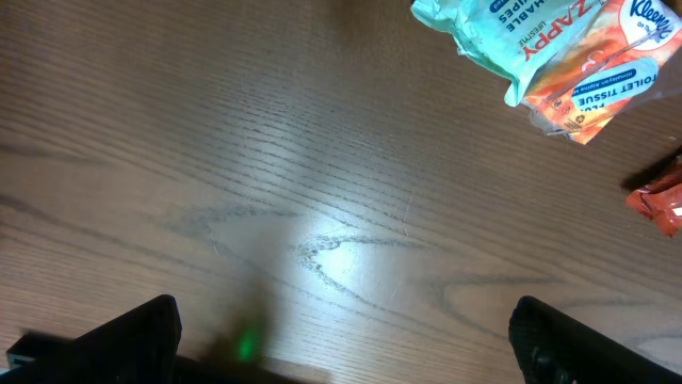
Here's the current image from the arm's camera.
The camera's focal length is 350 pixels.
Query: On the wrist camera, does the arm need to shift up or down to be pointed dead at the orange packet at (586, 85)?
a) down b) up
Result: b
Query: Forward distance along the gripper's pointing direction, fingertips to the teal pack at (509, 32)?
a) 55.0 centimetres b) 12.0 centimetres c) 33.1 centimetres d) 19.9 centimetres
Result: b
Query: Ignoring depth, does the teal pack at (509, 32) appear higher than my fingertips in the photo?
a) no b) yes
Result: b
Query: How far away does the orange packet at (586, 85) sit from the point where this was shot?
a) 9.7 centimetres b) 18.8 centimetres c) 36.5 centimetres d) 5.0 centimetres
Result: b
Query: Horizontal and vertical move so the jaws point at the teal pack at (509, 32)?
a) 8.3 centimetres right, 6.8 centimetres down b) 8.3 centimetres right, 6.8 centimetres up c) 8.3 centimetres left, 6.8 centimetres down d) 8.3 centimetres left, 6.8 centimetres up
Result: b
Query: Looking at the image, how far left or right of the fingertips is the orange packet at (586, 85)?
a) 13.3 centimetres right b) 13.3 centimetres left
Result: a
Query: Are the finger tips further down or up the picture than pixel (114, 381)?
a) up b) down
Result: a
